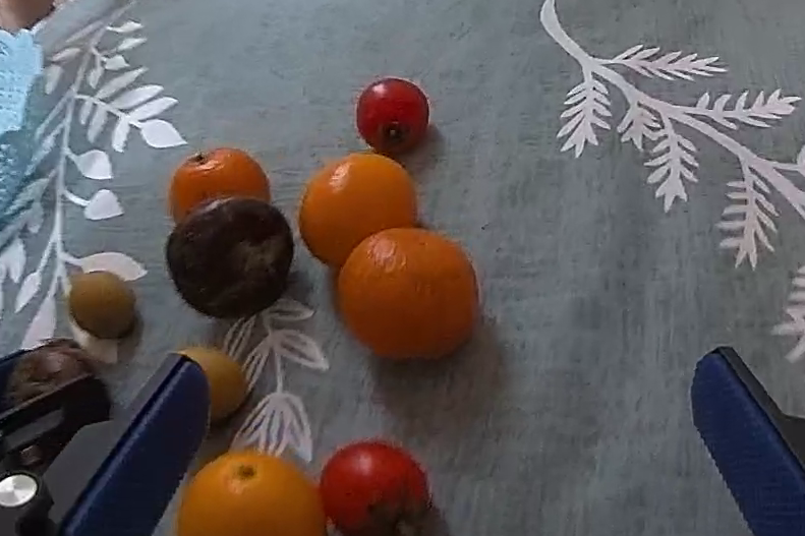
In the wrist camera image, does the dark brown fruit near (232, 246) need to be moved right or left to be at the red tomato near (374, 489)?
(1) right (2) left
(1) right
in this photo, which way does the tangerine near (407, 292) have to slide to end up at the dark brown fruit near (232, 246): right or left?
(1) right (2) left
(2) left
With respect to the dark brown fruit near (232, 246), does the red tomato near (374, 489) appear down or up in the frame?
(1) up (2) down
(2) down
Is the tangerine more than 8 cm wide?
(1) Yes (2) No
(2) No
Up or down in the image: which way must the red tomato near (374, 489) move to reach the tangerine?
(1) up (2) down
(1) up
